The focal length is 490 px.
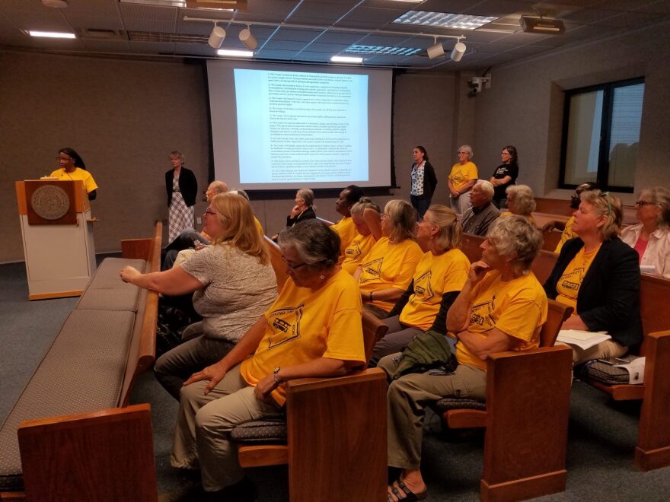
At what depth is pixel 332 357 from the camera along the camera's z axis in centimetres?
155

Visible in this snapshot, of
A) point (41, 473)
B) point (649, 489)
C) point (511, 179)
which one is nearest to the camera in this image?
point (41, 473)

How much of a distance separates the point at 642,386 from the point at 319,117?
6326mm

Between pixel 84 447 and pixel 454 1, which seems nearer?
pixel 84 447

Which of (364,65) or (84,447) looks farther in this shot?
(364,65)

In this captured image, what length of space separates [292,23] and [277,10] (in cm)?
52

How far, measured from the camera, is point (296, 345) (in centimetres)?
167

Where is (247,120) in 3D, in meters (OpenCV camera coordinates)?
(-1.32, -1.97, 7.32)

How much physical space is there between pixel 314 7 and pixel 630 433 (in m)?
4.51

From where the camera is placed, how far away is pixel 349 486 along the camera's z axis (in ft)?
5.35

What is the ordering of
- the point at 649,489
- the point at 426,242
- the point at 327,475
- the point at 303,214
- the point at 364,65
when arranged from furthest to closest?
the point at 364,65, the point at 303,214, the point at 426,242, the point at 649,489, the point at 327,475

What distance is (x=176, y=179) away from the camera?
648 centimetres

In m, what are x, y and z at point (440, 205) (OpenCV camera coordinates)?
(0.54, -0.23, 2.51)

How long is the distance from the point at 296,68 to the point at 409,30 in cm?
224

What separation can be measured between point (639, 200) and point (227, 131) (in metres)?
5.77

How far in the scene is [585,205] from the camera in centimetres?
236

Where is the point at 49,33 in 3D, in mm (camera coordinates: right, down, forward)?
(-3368, -2570, 5730)

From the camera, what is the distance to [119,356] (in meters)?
2.29

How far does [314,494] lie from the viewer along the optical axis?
63.0 inches

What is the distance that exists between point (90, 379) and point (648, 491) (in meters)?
2.29

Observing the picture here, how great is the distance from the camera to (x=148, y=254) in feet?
15.3

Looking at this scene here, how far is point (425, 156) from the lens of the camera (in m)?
7.19

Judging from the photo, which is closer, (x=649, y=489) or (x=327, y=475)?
(x=327, y=475)
